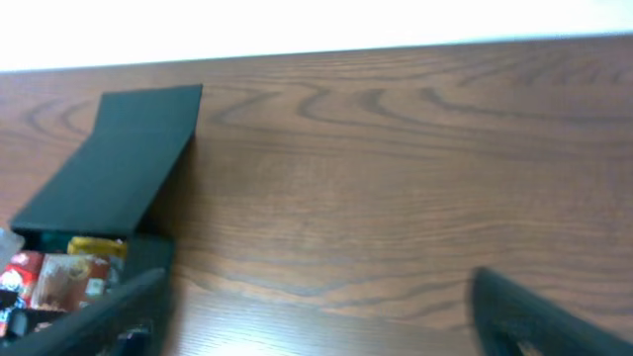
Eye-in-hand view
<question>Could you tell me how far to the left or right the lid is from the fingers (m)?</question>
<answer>0.292 m left</answer>
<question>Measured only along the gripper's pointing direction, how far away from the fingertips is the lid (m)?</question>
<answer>0.294 m</answer>
